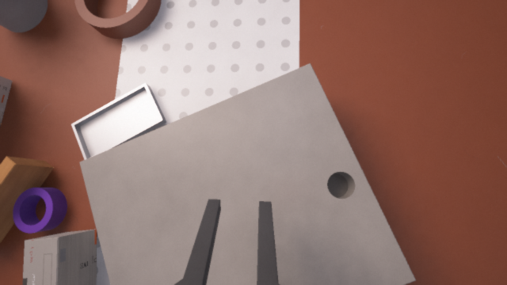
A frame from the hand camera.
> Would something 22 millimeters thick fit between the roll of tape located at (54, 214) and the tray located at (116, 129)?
Yes
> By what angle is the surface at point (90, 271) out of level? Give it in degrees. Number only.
90
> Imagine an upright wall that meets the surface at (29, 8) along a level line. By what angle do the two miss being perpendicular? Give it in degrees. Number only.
89
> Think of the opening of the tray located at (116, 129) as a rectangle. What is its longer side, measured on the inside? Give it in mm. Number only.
94
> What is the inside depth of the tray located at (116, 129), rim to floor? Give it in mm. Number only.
8
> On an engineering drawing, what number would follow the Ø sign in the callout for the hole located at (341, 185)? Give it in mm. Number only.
21
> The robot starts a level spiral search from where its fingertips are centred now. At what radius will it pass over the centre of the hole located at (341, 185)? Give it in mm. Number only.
72
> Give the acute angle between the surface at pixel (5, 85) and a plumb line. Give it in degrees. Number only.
0
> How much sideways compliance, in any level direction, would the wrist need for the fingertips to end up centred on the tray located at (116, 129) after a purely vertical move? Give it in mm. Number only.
182
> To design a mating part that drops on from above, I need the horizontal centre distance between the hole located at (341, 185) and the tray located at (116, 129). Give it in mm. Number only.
242
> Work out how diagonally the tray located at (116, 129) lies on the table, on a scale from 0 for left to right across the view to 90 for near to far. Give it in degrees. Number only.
28
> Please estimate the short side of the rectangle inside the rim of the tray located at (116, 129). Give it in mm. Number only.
45
